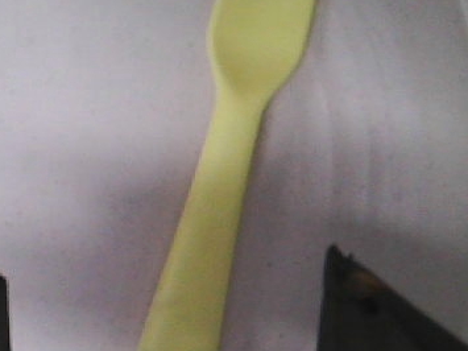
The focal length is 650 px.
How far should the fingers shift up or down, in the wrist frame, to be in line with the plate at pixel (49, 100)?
up: 18 millimeters

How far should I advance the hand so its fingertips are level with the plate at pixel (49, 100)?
72 millimeters

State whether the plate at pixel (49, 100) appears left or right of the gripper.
left

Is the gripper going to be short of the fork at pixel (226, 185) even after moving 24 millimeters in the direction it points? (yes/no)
yes

